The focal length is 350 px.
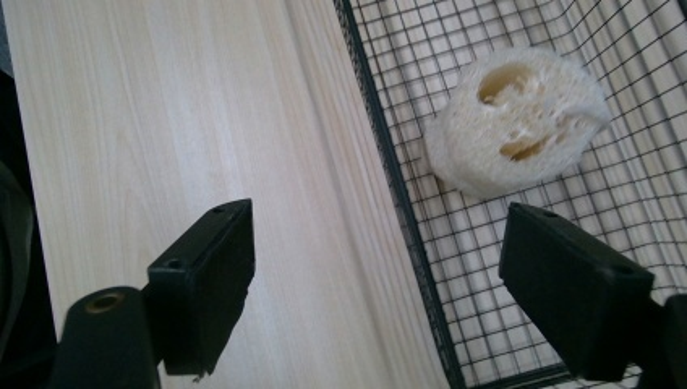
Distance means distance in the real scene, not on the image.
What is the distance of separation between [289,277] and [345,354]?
0.059m

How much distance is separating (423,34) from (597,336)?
224 millimetres

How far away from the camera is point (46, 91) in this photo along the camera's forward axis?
26.0cm

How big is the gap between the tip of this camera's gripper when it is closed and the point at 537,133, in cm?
8.8

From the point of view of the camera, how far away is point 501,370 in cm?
21.3

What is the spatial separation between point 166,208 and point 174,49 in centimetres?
11.7

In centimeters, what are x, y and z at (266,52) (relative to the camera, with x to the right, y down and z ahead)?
(-5.5, -10.1, 25.1)

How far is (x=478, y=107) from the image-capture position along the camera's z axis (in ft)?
0.509

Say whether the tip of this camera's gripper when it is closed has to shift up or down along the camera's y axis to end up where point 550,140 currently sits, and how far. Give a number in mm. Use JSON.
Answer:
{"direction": "up", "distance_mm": 29}

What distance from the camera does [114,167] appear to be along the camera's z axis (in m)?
0.248

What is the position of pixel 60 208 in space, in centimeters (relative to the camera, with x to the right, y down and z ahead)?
(-20.0, 1.0, 24.7)

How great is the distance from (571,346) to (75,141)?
1.014ft

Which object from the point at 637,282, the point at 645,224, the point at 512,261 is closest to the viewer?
the point at 637,282

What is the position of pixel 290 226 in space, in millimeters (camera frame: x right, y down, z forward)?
(-34, 21, 233)

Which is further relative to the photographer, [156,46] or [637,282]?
[156,46]

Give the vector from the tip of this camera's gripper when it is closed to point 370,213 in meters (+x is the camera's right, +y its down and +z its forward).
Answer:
(0.009, 0.006, 0.118)

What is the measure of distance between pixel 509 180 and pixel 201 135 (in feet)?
0.652

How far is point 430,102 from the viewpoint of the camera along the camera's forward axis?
0.236m

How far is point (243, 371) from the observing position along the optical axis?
223mm

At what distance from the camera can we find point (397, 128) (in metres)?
0.236

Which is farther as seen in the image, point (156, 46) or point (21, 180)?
point (21, 180)

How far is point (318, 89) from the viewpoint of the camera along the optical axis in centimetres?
24.4

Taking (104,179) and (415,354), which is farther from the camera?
(104,179)

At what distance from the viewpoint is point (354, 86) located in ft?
0.797

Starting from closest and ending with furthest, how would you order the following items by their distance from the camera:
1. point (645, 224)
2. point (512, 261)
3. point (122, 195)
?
point (512, 261)
point (645, 224)
point (122, 195)

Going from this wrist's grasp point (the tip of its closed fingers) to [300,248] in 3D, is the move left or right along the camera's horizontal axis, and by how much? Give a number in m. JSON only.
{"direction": "left", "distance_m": 0.037}

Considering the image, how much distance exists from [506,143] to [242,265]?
0.399ft
